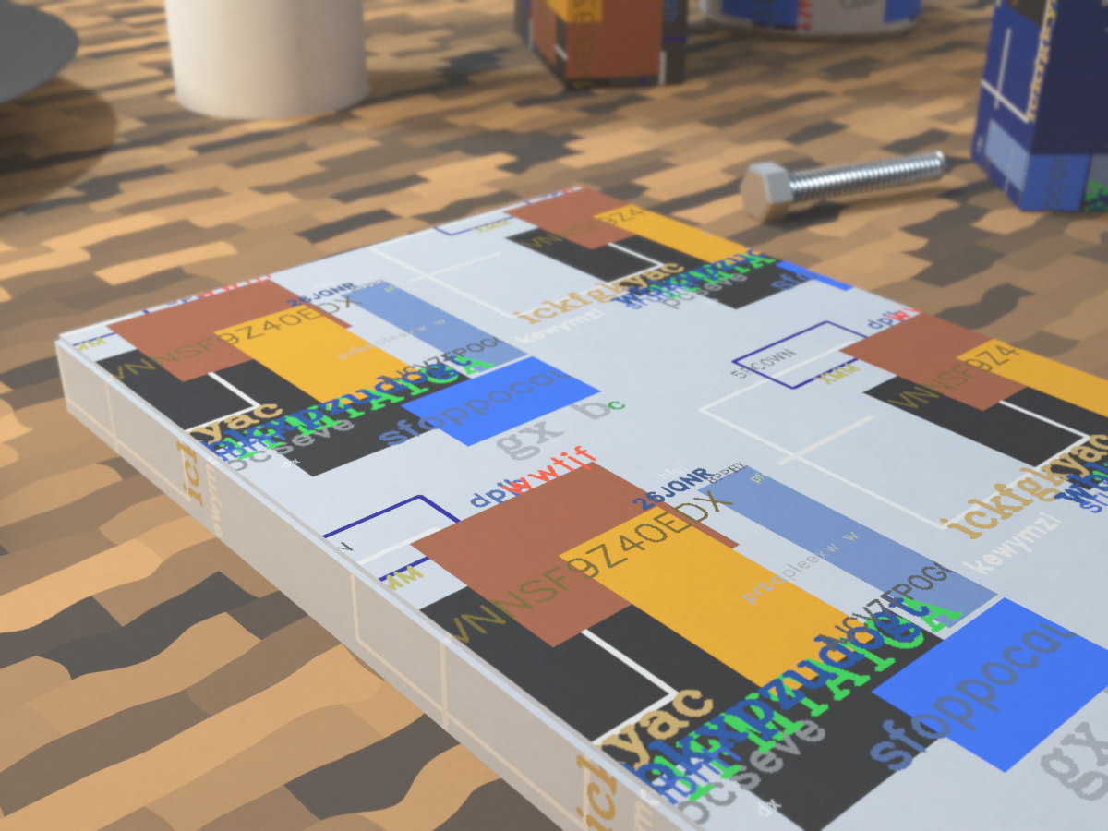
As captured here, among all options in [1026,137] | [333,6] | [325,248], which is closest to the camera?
[325,248]

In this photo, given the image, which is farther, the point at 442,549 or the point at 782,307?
the point at 782,307

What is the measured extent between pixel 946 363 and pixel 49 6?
442 millimetres

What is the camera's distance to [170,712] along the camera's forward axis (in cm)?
17.0

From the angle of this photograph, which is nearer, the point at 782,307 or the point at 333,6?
the point at 782,307

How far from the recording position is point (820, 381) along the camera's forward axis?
22.1cm

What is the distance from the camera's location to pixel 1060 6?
312mm

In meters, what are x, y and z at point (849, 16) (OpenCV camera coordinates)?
(0.108, -0.145, 0.487)

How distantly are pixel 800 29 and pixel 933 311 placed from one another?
23.9 cm

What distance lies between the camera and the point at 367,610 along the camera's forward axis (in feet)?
0.57

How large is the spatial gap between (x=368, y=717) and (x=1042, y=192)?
23.9 cm

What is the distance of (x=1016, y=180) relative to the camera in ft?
1.11

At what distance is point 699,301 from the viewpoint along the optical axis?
249 mm

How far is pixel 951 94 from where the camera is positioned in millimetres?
435

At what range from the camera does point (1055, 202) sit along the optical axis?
0.34m

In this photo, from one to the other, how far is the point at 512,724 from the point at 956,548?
65 millimetres

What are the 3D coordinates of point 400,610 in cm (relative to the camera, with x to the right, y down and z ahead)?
(-1.9, 2.4, 16.7)
